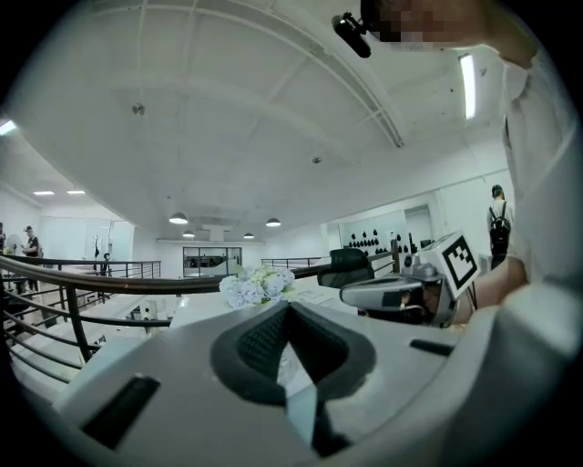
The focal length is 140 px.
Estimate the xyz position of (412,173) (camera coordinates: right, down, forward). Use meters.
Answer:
(2.958, -1.436, 2.547)

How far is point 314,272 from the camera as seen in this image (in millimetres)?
1007

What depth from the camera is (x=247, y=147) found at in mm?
2879

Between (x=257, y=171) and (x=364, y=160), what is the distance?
3175 millimetres

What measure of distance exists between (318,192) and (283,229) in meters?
2.491

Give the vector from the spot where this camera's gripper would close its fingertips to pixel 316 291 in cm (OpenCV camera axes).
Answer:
(7.1, 12.7, 28.7)

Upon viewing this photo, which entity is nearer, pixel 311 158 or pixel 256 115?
pixel 256 115

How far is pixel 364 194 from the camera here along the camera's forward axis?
3.552 meters

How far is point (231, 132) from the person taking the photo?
2.388 metres

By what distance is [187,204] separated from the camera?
14.158ft

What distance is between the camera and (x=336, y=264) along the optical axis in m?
1.004

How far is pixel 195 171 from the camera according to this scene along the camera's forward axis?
3.147 m

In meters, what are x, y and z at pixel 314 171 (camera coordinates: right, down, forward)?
(0.751, -1.940, 4.072)

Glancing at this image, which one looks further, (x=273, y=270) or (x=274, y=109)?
(x=274, y=109)

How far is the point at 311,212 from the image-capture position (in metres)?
5.039

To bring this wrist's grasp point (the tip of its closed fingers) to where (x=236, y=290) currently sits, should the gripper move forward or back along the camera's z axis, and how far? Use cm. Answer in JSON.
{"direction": "forward", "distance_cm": 14.2}

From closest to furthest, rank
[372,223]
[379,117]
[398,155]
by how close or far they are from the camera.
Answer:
[379,117], [398,155], [372,223]

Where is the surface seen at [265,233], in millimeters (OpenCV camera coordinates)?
(-1201, 66, 6426)

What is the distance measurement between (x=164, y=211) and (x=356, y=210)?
21.671 feet

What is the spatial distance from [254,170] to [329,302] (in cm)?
411.6

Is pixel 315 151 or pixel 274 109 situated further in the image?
pixel 315 151

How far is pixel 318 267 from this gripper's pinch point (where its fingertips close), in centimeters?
96.3

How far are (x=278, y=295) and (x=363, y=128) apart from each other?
3.715 metres

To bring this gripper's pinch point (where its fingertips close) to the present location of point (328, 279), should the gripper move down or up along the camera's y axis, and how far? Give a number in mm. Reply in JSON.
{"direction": "down", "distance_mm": 294}

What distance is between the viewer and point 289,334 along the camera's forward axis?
96 millimetres

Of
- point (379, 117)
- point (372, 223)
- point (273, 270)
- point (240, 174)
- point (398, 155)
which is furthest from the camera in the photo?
point (372, 223)

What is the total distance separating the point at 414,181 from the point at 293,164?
321.2cm
